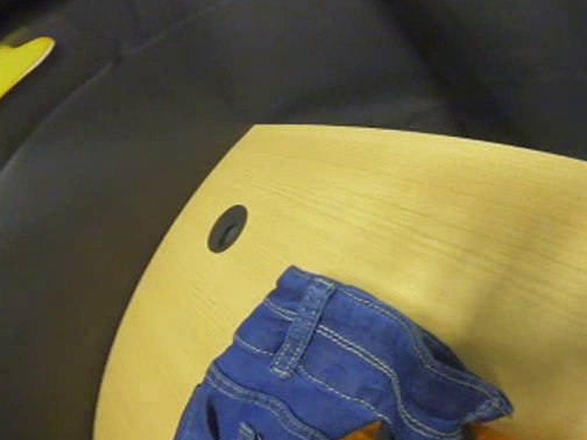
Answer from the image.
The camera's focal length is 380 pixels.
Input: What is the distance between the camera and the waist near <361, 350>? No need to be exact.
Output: about 15 centimeters
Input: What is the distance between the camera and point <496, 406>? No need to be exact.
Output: about 11 centimeters
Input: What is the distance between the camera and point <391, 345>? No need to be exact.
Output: about 15 centimeters
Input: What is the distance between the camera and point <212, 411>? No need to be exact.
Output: about 18 centimeters
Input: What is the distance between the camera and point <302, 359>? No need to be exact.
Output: about 17 centimeters
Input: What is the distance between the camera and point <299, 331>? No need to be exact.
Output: about 18 centimeters
